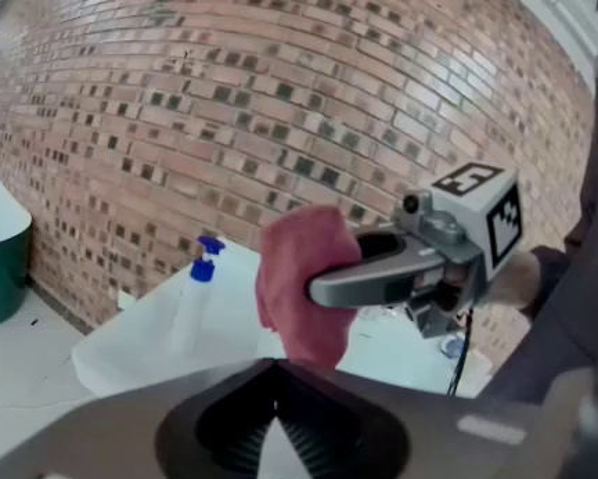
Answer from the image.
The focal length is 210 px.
(1) Point 370,302 or point 409,104: which one is nearer the camera?
Solution: point 370,302
(2) Point 420,366 nearer to the lens than point 400,287? Answer yes or no.
Solution: No.
(3) Tell me how far into the scene point 140,116 sits, measured from the camera. Give it in mm. A rough figure will do. Digits only.
Solution: 540
(4) Distance of point 140,116 relative to point 420,366, in mm? A rough figure will do. Digits only.
Solution: 1203
(5) Taking depth into account, what's the distance between point 409,104 and point 400,287, in mm? A rough figure will do. Digits only.
Solution: 663
